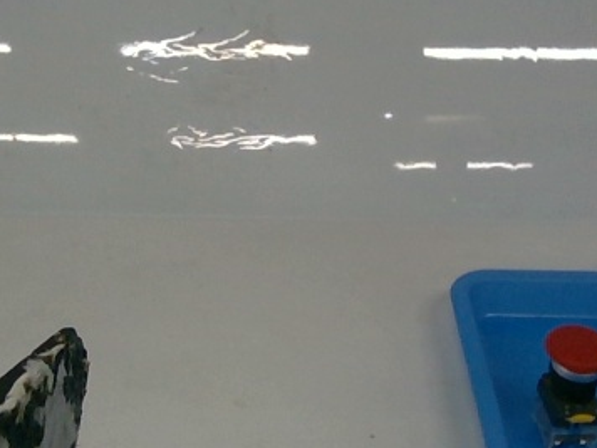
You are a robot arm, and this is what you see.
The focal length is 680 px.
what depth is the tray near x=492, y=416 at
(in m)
0.412 meters
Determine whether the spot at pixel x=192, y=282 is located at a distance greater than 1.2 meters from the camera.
no
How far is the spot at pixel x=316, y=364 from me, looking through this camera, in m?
0.504 meters
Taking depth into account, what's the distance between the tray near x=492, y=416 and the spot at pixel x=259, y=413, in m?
0.155 meters
